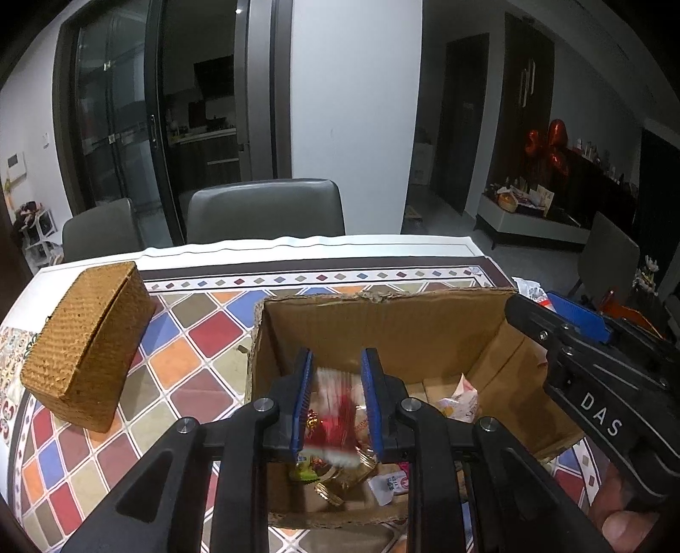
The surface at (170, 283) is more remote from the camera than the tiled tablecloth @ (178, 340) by 10.0 centimetres.
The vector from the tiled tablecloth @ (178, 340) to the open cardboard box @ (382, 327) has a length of 29.7 centimetres.
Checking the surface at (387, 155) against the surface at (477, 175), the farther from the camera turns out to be the surface at (477, 175).
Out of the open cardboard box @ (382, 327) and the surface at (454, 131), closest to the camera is the open cardboard box @ (382, 327).
